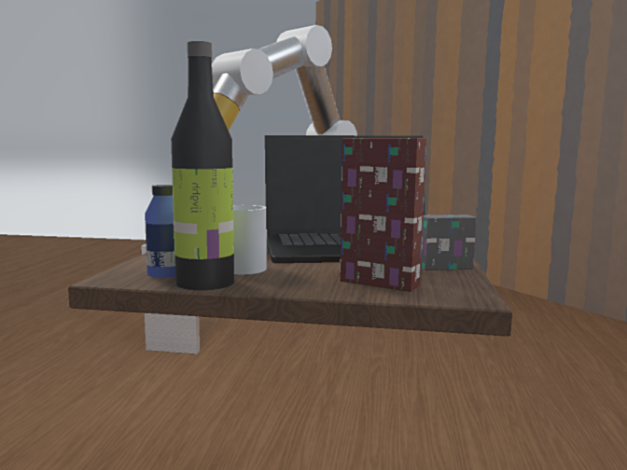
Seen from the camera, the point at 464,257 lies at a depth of 79.0 centimetres.
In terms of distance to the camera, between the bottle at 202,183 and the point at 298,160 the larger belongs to the point at 298,160.
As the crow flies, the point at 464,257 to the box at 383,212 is 18.8 centimetres.
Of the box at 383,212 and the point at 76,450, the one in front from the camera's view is the box at 383,212.
